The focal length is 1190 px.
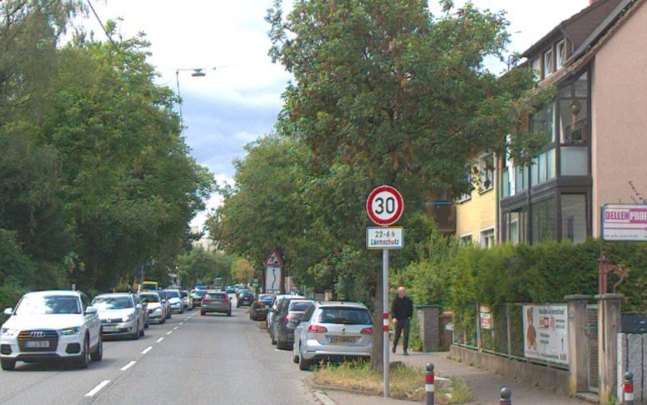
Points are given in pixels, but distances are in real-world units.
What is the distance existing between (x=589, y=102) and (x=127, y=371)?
1654cm

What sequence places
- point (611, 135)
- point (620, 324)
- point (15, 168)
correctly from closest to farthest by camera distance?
1. point (620, 324)
2. point (611, 135)
3. point (15, 168)

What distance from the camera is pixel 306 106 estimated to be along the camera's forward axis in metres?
20.6

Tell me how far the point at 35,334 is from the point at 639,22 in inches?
739

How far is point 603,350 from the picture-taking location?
17.4 m

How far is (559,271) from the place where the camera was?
68.2 feet

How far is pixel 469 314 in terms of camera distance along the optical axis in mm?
26954

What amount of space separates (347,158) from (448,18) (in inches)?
152

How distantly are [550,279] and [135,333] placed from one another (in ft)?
65.7

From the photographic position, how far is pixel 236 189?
54.0 metres

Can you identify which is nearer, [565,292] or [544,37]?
[565,292]

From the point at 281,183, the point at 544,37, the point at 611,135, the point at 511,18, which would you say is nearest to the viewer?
the point at 511,18

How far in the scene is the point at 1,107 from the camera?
5293cm

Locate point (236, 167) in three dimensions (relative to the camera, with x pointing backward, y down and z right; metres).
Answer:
(-53.29, -1.46, -3.90)

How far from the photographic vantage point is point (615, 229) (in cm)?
1734

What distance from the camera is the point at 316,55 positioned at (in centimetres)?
1964

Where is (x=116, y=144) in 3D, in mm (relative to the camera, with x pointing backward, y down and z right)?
(-59815, -2822, -10465)

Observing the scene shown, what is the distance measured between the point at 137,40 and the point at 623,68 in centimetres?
3515

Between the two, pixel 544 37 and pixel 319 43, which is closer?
pixel 319 43

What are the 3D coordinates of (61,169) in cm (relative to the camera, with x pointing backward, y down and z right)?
(-5365, -146, -1192)

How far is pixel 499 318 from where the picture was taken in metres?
24.3

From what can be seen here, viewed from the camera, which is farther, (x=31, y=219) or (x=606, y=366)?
(x=31, y=219)

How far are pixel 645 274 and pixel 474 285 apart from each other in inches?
217
